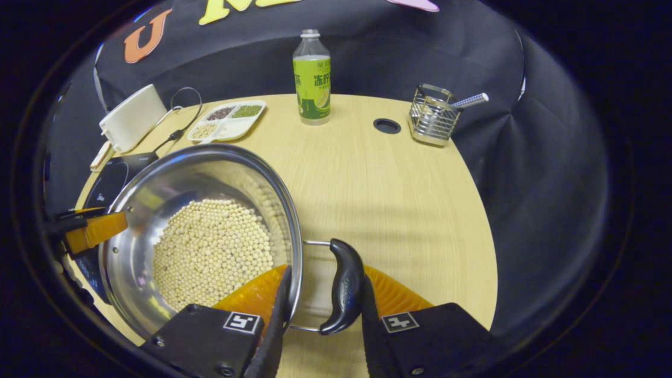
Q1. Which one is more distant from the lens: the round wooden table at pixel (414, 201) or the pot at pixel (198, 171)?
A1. the round wooden table

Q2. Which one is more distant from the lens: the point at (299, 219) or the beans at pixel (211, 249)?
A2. the point at (299, 219)

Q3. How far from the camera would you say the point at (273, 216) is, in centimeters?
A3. around 17.4 cm

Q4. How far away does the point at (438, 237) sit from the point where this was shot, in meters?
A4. around 0.217 m

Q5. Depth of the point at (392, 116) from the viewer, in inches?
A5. around 15.8 in

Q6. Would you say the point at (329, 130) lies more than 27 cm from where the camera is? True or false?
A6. true

